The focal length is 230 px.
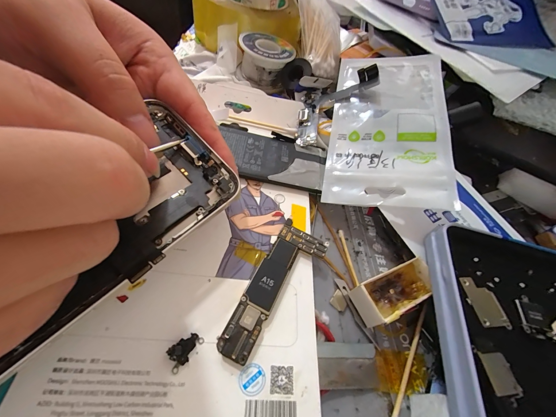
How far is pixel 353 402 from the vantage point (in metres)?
0.113

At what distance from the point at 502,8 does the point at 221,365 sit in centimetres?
37.9

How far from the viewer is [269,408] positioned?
0.098m

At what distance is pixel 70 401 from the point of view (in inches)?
3.46

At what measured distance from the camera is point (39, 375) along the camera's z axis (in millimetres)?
90

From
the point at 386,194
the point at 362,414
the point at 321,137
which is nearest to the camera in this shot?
the point at 362,414

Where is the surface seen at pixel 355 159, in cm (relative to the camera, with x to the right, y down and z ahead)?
(5.6, -3.5, 16.8)

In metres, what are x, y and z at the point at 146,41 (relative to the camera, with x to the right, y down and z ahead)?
(-0.069, -0.087, 0.122)

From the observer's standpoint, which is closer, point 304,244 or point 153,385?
point 153,385

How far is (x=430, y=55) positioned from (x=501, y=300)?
193 mm

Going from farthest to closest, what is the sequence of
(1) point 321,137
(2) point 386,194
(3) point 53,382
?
(1) point 321,137, (2) point 386,194, (3) point 53,382

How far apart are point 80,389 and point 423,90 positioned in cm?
26.7

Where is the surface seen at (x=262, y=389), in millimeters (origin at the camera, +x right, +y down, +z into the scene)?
(-7, 78, 101)

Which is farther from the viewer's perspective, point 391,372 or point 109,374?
point 391,372

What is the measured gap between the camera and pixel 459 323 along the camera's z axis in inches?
4.21

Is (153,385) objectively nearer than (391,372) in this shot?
Yes

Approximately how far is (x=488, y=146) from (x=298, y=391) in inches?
8.69

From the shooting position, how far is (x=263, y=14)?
23.4cm

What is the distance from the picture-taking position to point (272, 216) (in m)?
0.151

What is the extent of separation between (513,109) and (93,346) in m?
0.301

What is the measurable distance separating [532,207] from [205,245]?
259 mm

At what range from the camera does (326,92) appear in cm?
20.2

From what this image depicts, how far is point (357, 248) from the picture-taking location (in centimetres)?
15.9
